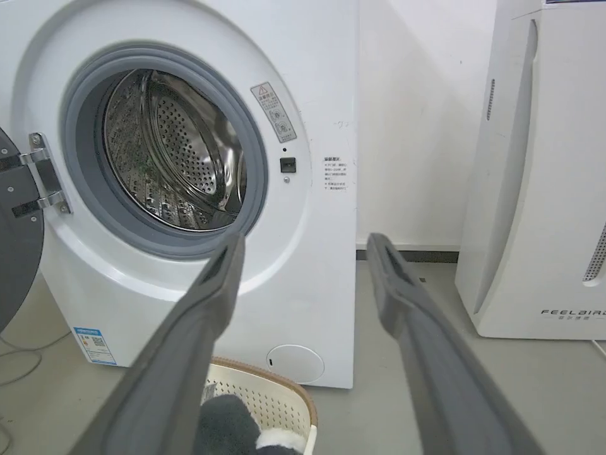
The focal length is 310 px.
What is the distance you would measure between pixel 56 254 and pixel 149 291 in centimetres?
18.7

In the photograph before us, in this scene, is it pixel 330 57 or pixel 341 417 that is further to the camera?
pixel 341 417

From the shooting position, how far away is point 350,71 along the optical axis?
362 mm

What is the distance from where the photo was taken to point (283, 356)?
597 millimetres

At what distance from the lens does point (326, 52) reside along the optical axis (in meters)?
0.357

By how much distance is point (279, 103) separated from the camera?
407 mm

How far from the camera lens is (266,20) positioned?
1.155ft

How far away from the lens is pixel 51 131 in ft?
1.562

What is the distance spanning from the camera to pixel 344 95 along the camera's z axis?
0.374m

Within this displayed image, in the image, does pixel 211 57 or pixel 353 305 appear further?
pixel 353 305

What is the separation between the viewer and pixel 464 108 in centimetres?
81.2

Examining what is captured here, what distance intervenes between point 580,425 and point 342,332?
1.535 ft

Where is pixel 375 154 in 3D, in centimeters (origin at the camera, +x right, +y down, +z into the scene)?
(21.2, -21.3, 89.9)

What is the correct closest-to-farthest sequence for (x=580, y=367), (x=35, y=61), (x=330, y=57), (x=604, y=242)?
(x=330, y=57) < (x=35, y=61) < (x=604, y=242) < (x=580, y=367)

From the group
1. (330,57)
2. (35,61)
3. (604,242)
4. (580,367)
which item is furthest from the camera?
(580,367)

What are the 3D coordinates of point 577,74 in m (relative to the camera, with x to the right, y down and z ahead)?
(0.417, -0.232, 0.451)

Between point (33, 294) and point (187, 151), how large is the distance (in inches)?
29.80

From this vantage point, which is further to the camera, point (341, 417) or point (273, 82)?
point (341, 417)

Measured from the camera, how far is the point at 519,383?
24.71 inches

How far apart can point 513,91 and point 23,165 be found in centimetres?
81.8

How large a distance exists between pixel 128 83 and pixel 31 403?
712mm

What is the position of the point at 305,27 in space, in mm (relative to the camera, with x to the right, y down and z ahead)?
(3, -229, 349)

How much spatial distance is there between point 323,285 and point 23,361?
0.826 meters
